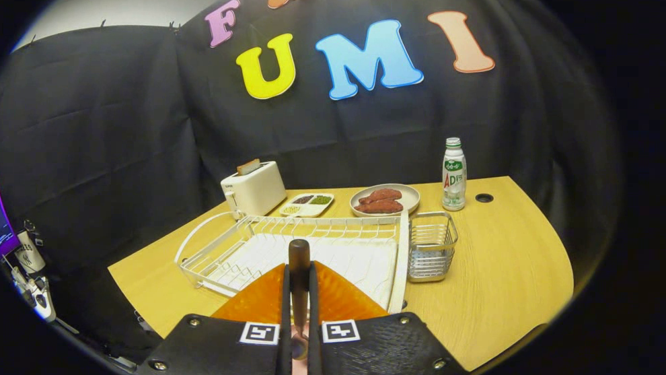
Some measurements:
What's the distance from my viewpoint to the dark brown wooden spoon handle at (299, 262), in millimeters? Roughly is fine. -> 122 millimetres.
depth of the orange plate at (260, 299)
Give it in millimeters. Roughly is fine. -> 93 millimetres.
Which is nearer to us in this shot, the surface at (186, 122) or the surface at (176, 307)? -> The surface at (176, 307).
Tell me how far into the scene the surface at (211, 232) sits, measured from the camera. Give it in millimeters. Roughly is fine. -> 657 millimetres.
